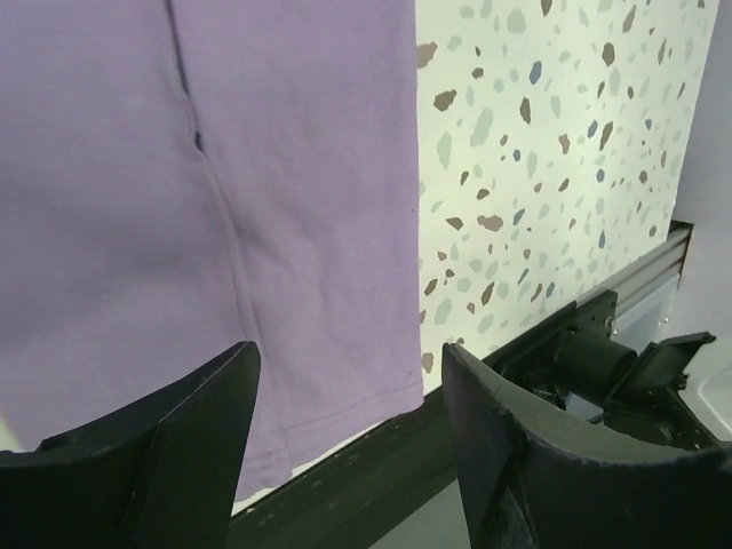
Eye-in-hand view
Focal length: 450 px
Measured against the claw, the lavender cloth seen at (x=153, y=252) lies left.
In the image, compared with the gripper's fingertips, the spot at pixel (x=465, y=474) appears lower.
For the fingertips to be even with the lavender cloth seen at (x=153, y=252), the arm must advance 6 cm.
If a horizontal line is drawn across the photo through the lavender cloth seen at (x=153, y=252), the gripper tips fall below it.
